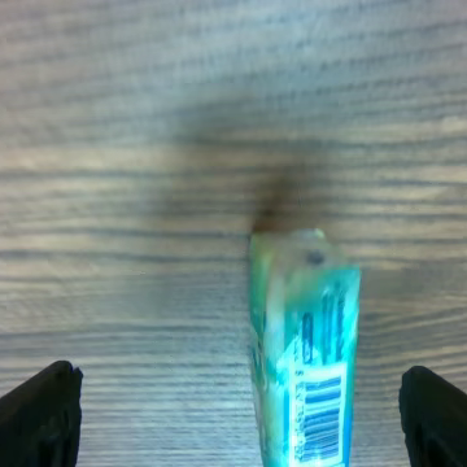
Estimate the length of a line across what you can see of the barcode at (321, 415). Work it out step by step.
True size ≈ 1.3 cm
Edges: (296, 414), (343, 416)
Size in pixels = √((343 - 296)² + (416 - 414)²) = 47 px
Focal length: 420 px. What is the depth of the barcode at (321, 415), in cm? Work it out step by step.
Depth = focal length × true size / size in pixels = 420 × 1.3 / 47 = 11.6 cm
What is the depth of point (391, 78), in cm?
14.7
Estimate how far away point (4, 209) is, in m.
0.16
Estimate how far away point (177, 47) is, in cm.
14.5
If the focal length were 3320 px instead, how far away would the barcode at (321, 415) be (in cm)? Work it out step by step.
Depth = focal length × true size / size in pixels = 3320 × 1.3 / 47 = 91.8 cm
